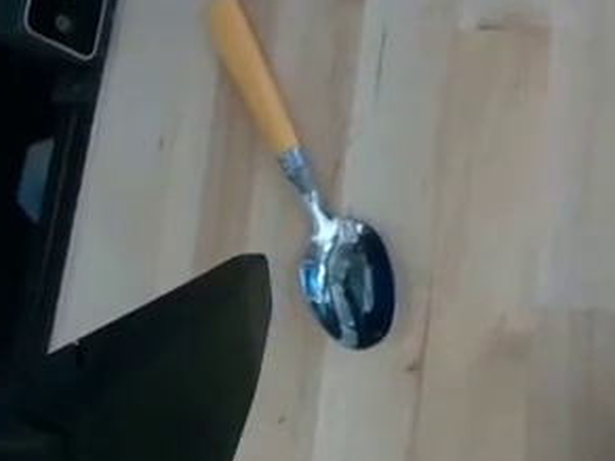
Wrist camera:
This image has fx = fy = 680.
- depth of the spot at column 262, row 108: 331 mm
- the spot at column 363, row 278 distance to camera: 288 mm
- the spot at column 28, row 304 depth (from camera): 375 mm
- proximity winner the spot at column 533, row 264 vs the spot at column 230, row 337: The spot at column 230, row 337
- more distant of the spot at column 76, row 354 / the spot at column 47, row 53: The spot at column 47, row 53
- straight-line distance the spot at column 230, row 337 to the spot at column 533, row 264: 213 mm
